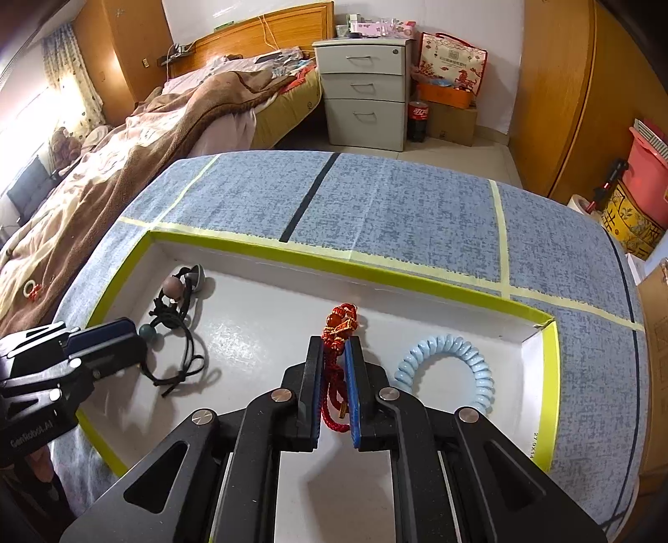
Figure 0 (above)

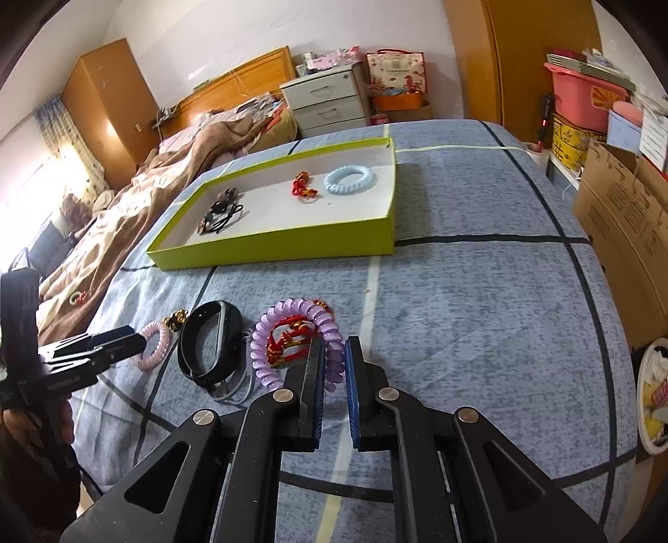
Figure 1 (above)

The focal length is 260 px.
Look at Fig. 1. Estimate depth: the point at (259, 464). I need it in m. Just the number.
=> 0.046
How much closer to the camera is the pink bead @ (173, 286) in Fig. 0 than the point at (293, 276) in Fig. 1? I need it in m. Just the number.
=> 0.045
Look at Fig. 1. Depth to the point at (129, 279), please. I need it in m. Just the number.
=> 0.289
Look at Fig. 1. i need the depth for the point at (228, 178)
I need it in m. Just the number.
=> 0.323
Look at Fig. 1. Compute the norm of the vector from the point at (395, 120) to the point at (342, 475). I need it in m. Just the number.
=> 1.654
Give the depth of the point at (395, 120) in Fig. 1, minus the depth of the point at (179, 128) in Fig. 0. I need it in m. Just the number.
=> 0.805
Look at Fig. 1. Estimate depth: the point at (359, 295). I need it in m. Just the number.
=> 0.166
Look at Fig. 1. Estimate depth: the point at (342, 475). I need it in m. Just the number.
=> 0.098
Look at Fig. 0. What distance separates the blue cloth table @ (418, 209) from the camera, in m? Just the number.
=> 0.180
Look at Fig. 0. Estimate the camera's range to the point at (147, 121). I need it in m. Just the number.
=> 0.851
